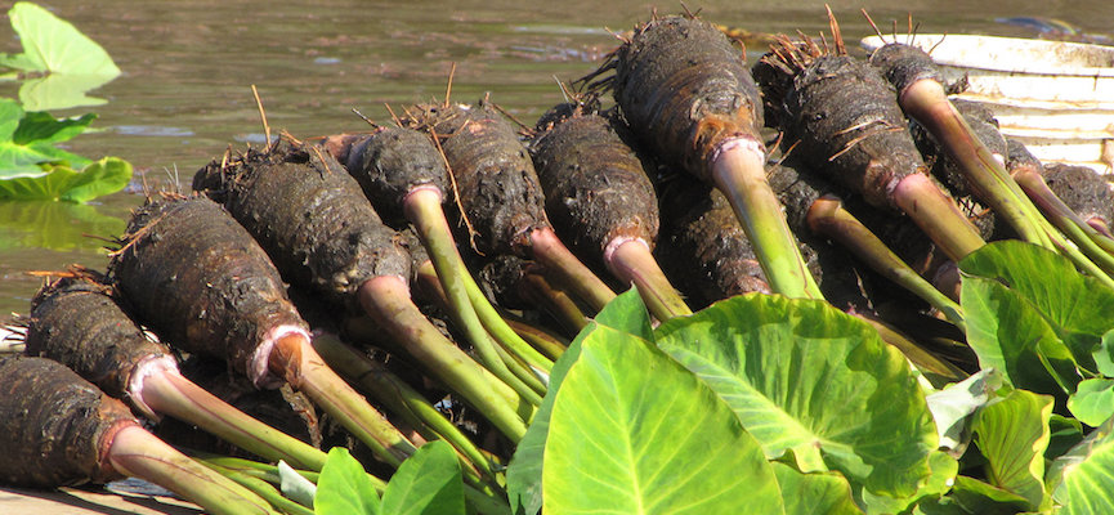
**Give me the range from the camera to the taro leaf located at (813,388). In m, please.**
About 1.18m

